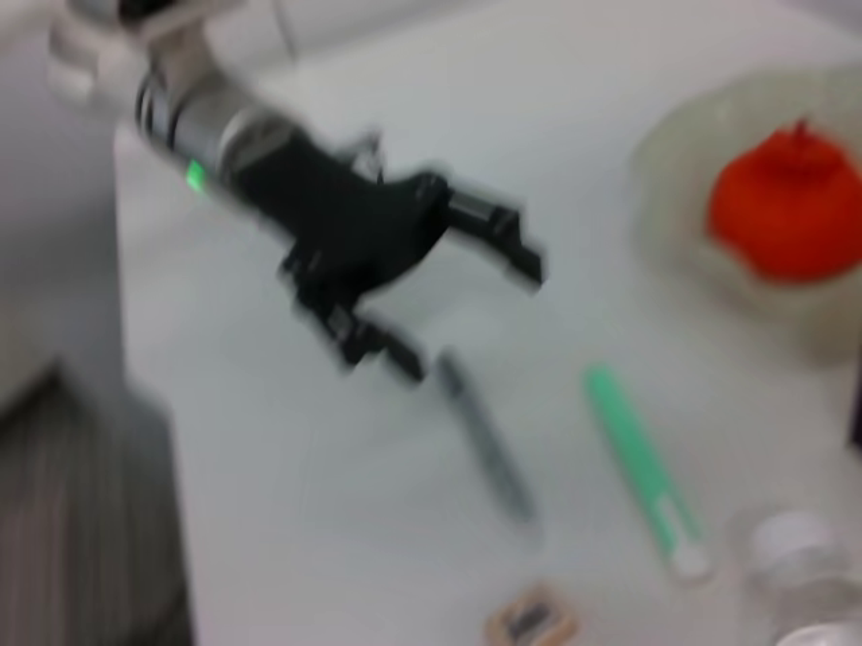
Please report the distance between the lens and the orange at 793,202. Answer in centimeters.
43.5 centimeters
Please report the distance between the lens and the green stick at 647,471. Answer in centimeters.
38.6 centimeters
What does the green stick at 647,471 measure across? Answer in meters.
0.018 meters
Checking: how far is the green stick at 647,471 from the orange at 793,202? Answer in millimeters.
168 millimeters
